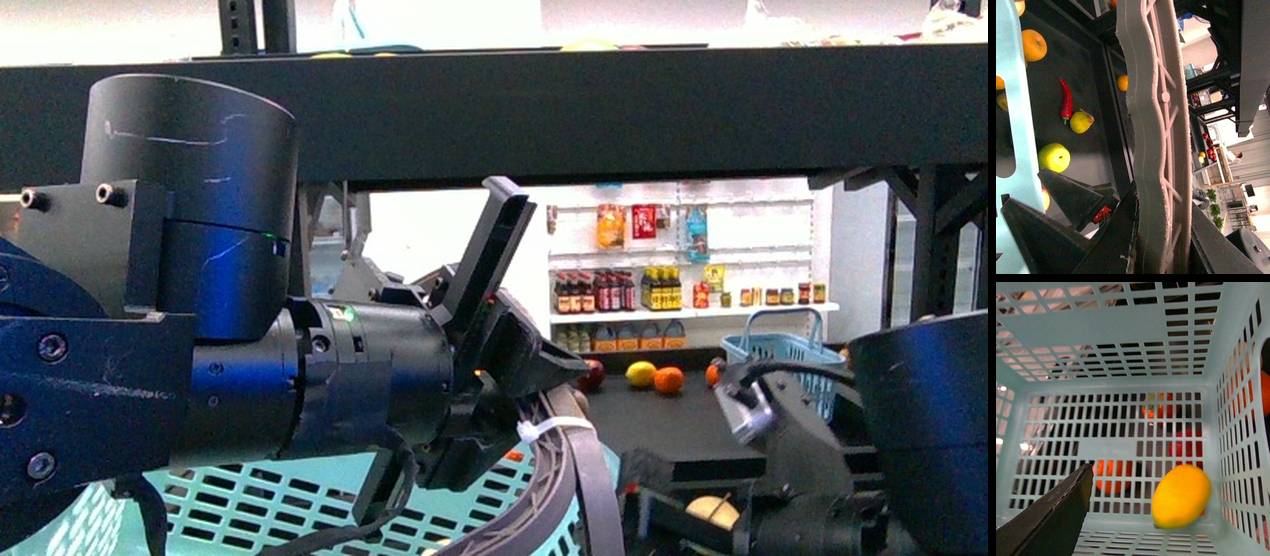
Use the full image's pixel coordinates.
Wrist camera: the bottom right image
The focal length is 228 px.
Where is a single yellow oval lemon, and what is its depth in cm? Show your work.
Location: (1181, 495)
Endpoints: (1167, 528), (1195, 466)
Size in pixels = √((1195 - 1167)² + (528 - 466)²) = 68 px
Physical size ≈ 8.0 cm
Depth = focal length · physical size / size in pixels = 228 · 8.0 / 68 = 26.8 cm
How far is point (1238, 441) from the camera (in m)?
0.24
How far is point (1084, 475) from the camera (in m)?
0.09
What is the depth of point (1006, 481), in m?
0.33
